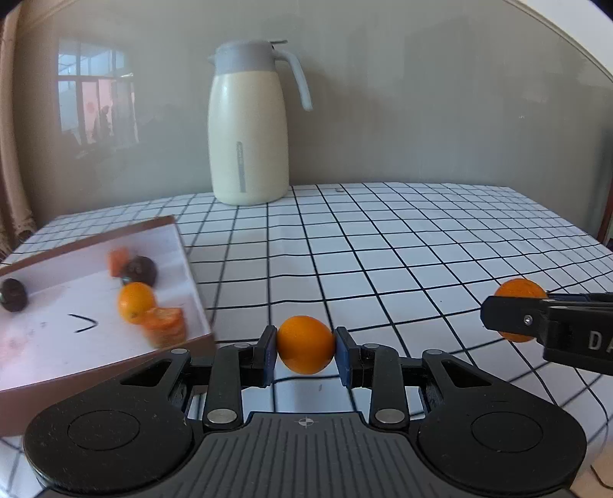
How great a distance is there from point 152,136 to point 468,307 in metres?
0.59

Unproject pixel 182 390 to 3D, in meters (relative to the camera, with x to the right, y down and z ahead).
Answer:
(-0.039, 0.040, 0.077)

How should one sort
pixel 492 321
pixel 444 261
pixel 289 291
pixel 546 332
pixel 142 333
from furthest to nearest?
pixel 444 261
pixel 289 291
pixel 142 333
pixel 492 321
pixel 546 332

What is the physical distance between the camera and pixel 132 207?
47.5 cm

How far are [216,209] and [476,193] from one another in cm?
52.4

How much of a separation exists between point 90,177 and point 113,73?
234mm

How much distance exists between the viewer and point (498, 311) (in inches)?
4.18

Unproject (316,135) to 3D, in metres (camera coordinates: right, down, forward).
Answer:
(0.020, -0.249, 0.516)

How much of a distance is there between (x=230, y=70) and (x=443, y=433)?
0.46 metres

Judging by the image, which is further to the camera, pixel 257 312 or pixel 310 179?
pixel 310 179

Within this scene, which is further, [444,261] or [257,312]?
[444,261]

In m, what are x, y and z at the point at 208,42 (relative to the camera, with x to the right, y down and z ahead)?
(-0.184, -0.416, 0.394)

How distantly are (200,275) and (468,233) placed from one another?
1.163 feet

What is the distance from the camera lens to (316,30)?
16.06 inches

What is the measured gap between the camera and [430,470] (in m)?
0.04

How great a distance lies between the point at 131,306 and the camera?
0.19m

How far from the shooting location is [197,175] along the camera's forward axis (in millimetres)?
523

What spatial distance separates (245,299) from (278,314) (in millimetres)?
38

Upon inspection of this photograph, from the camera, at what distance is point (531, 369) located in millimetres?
156

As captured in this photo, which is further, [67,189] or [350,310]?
[67,189]

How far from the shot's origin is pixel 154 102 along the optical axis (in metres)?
0.43

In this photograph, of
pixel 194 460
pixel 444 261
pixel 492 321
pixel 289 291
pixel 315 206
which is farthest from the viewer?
pixel 315 206

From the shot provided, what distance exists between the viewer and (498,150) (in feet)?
1.83
